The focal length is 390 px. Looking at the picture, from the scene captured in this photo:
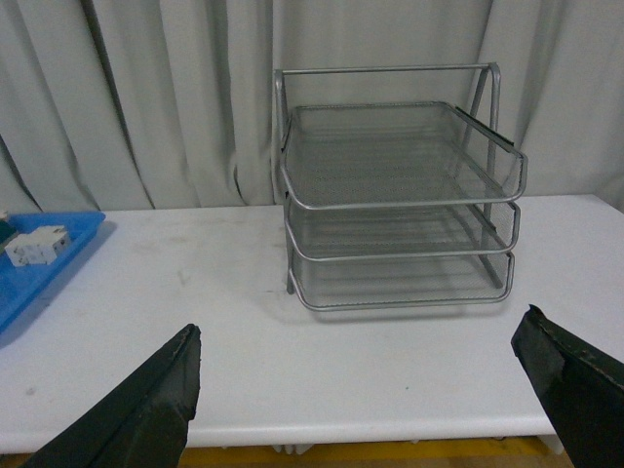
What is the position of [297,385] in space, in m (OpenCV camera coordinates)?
(-0.015, 0.153, 0.403)

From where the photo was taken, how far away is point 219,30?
0.57m

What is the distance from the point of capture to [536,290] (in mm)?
518

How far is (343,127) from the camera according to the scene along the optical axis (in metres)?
0.68

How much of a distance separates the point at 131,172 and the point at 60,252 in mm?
186

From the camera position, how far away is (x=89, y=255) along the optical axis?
616 mm

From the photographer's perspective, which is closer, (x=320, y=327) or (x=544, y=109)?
(x=320, y=327)

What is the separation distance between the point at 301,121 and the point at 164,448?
64.1cm

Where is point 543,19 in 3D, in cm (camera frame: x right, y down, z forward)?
(34.6, -32.7, 57.5)

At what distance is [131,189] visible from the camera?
721mm

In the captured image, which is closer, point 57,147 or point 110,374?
point 110,374

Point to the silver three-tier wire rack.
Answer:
(395, 200)

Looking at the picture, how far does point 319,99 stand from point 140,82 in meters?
0.29

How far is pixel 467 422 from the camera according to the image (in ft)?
1.18

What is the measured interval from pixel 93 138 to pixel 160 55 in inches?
7.50

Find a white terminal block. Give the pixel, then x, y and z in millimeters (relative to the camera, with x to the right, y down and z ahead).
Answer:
(38, 245), at (-408, 10, 574)

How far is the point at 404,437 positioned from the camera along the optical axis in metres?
0.36

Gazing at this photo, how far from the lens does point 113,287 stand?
547 millimetres
